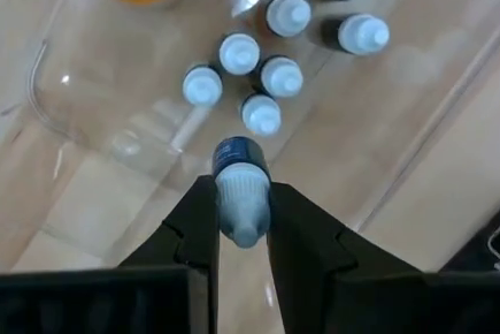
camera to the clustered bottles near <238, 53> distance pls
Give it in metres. The depth is 0.160 metres.
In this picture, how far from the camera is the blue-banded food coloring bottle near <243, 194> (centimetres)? About 9.7 centimetres from the camera.
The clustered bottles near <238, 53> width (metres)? Around 0.018 metres across.
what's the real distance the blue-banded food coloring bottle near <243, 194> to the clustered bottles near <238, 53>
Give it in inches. About 3.2 inches, straight-line.
